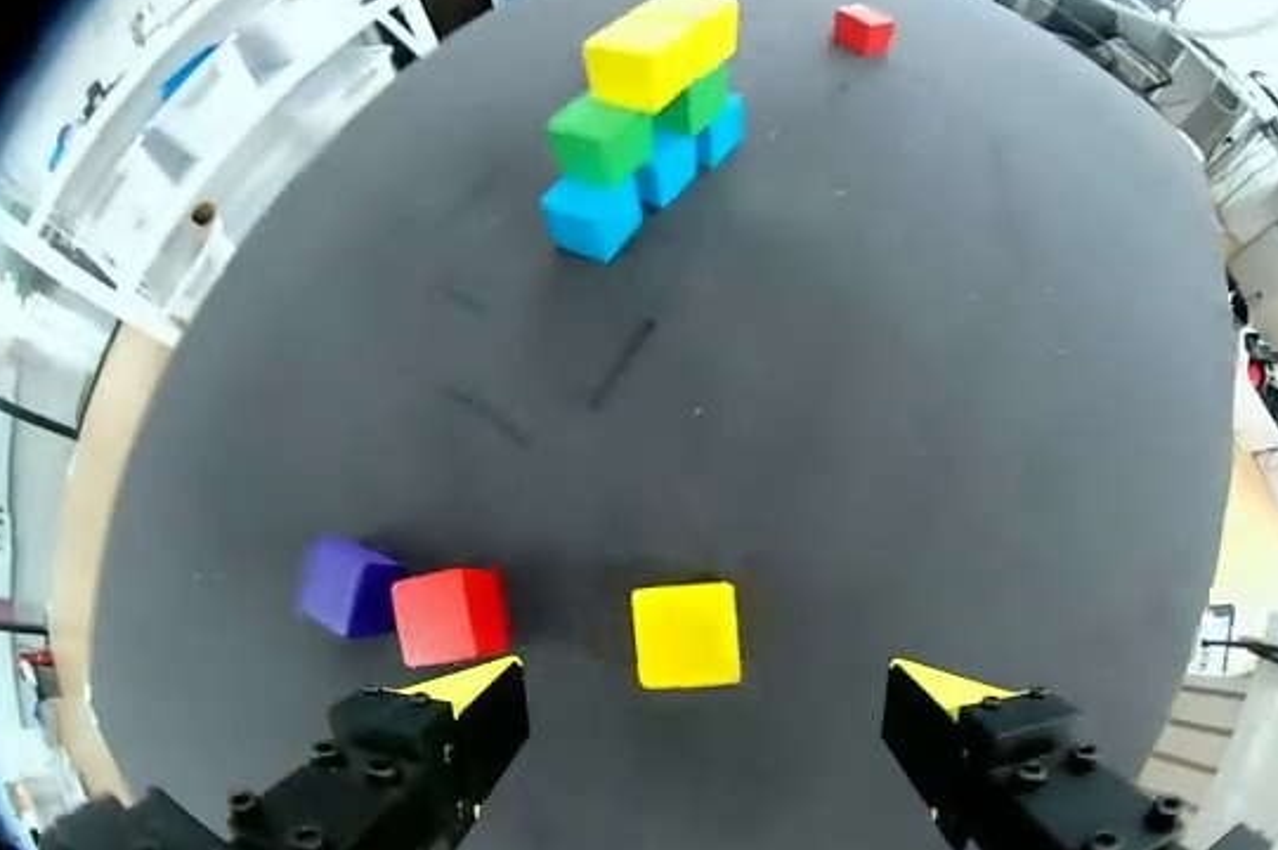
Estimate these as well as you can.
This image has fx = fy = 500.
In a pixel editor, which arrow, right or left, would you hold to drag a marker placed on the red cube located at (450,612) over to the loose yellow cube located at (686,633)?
right
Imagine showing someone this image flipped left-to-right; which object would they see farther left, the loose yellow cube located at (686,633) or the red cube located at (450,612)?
the loose yellow cube
